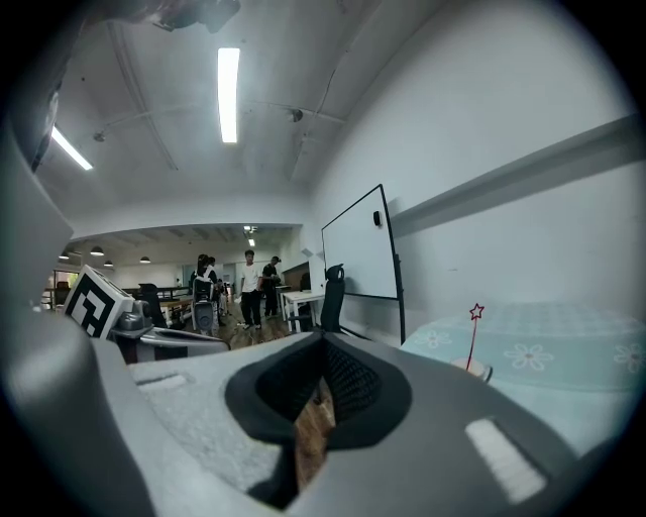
[INFO] pixel [222, 317] minus pixel [259, 166] depth: 1.2 m
[INFO] farther from lens, pixel [282, 317] or pixel [337, 189]: pixel [282, 317]
[INFO] spatial distance pixel [348, 189] to pixel [337, 189]: 0.3 m
[INFO] camera range to pixel [409, 195]: 1.0 m
[INFO] camera depth of pixel [417, 229]: 1.2 m
[INFO] depth reading for pixel [348, 189]: 1.8 m
[INFO] pixel [409, 195] to pixel [222, 317] dist: 5.2 m
